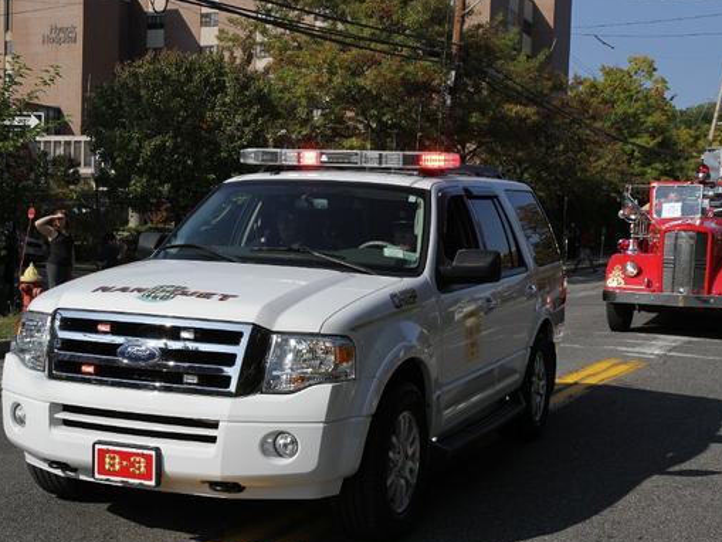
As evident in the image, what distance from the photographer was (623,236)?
5504 centimetres

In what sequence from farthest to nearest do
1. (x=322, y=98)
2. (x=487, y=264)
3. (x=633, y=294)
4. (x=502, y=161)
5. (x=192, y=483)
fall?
(x=502, y=161) > (x=322, y=98) > (x=633, y=294) > (x=487, y=264) > (x=192, y=483)

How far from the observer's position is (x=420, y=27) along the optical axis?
28.3m

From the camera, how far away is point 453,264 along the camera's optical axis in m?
5.53

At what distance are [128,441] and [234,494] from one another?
0.53 metres

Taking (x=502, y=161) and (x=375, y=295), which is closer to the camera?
(x=375, y=295)

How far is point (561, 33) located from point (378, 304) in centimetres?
7155

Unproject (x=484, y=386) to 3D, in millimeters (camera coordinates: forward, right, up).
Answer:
(6331, 788, -739)

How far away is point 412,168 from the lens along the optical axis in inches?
252

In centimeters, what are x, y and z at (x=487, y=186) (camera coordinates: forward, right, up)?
(694, 88, 59)

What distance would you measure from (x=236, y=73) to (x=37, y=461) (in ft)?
96.9

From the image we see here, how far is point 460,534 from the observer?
517 centimetres

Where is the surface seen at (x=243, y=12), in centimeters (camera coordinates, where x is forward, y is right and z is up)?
(1972, -236, 519)

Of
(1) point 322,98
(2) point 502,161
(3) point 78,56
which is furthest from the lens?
(3) point 78,56

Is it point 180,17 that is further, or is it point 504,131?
point 180,17

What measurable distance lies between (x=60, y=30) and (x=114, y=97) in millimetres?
38471

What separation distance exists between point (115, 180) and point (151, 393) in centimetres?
3075

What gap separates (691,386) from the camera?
10.6m

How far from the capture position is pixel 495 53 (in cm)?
3000

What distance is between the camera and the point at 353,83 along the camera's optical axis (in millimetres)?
26760

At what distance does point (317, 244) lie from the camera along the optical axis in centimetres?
564

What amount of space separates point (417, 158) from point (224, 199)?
125 cm

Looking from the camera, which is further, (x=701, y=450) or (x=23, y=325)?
(x=701, y=450)
